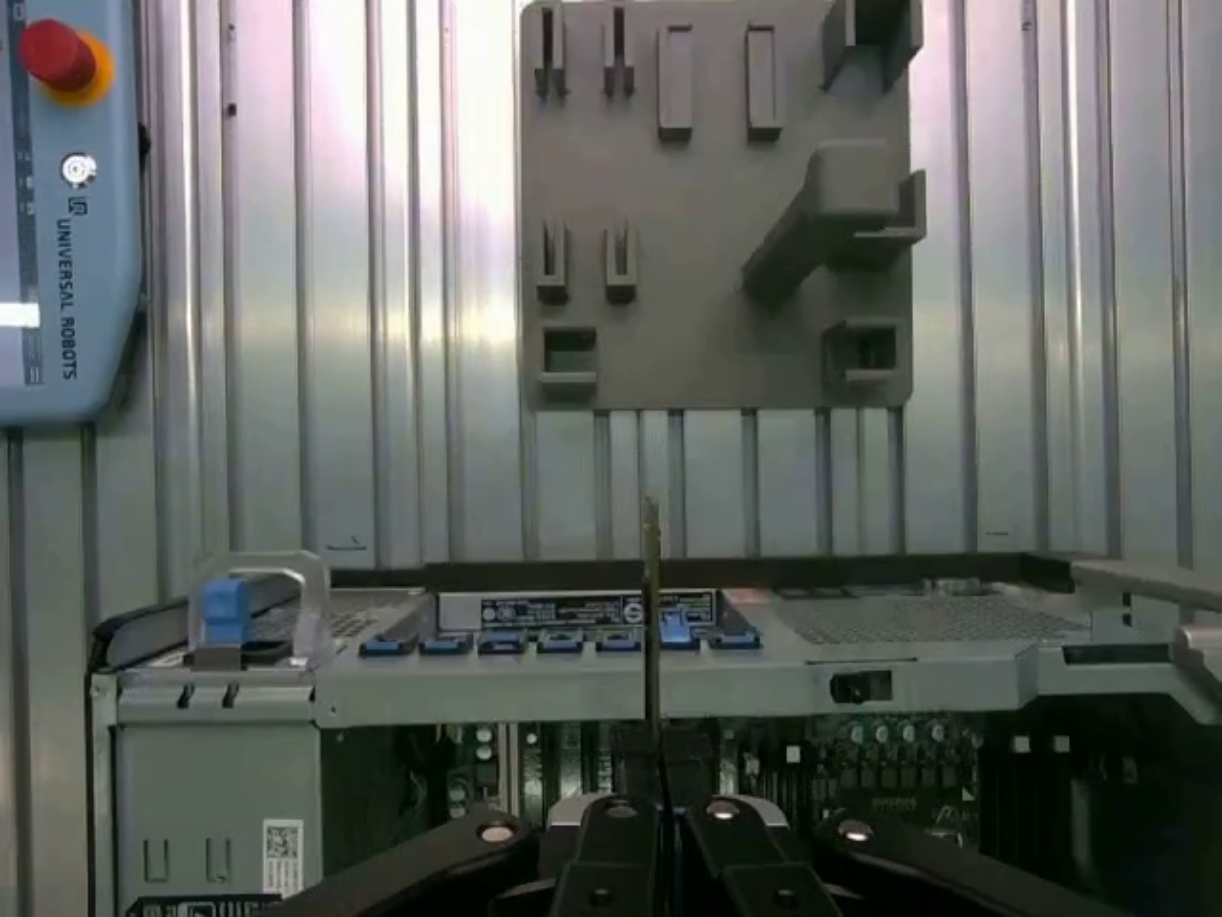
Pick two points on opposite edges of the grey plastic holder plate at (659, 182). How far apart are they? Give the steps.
Actual span ≈ 20.4 cm
Opposite edges: (521, 206), (924, 203)
Span in the image = sqrt((924 - 521)^2 + (206 - 203)^2) = 403 px
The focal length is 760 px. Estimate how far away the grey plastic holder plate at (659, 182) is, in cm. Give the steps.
Depth = focal length * actual span / span in the image = 760 * 20.4 / 403 = 38.5 cm
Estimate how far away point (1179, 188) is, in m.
0.409
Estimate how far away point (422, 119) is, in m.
0.407
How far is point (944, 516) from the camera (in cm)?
40.7
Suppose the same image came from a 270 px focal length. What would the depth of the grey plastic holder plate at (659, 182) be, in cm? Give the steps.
Depth = focal length * actual span / span in the image = 270 * 20.4 / 403 = 13.7 cm
